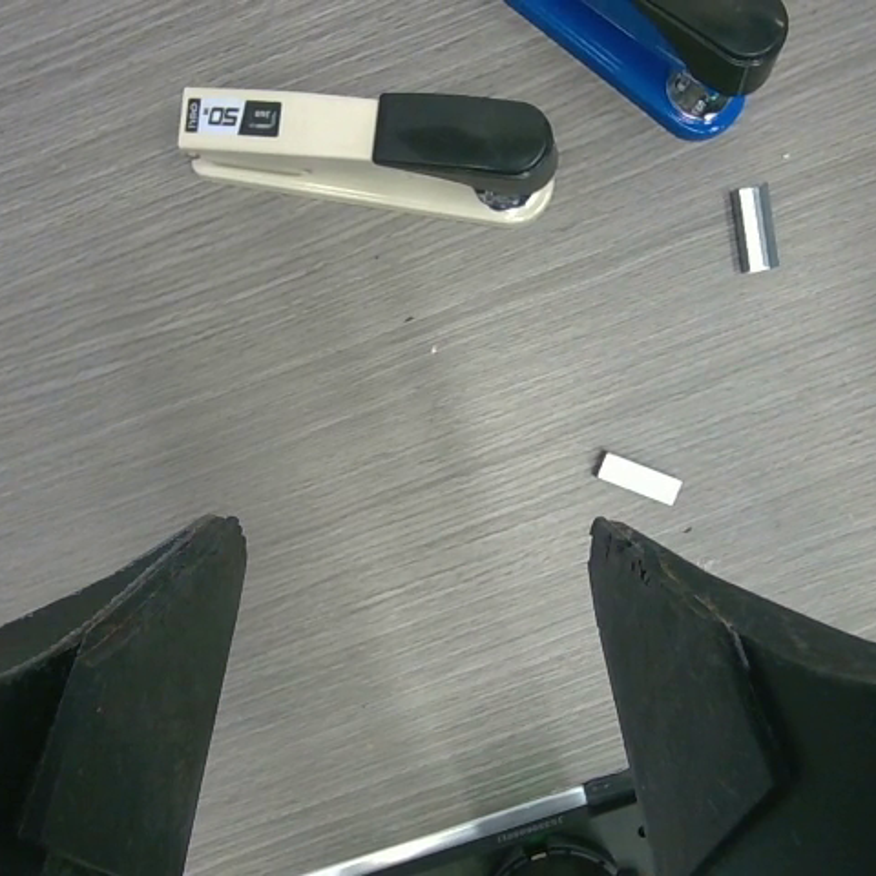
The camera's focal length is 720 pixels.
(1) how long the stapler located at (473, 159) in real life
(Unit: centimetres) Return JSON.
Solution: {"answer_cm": 14.5}
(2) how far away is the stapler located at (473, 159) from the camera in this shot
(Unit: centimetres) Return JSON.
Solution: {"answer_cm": 25.1}
